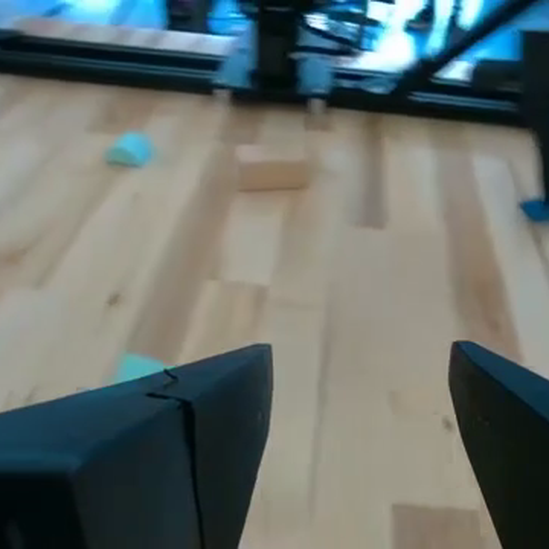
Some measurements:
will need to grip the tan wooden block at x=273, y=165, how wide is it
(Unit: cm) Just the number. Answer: 4.0
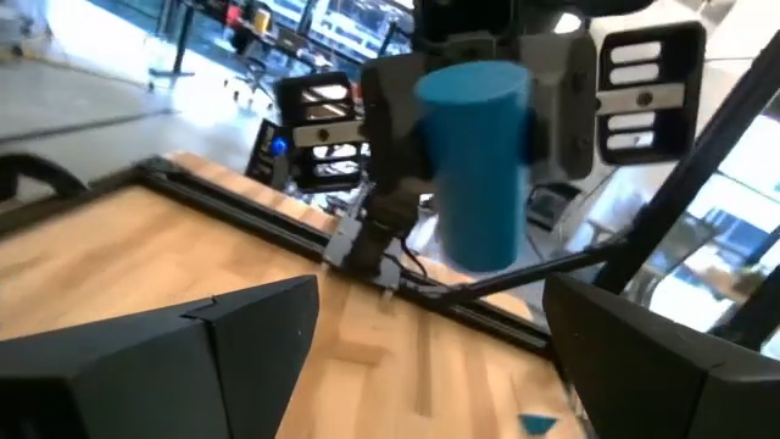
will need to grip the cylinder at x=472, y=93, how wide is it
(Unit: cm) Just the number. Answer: 2.5
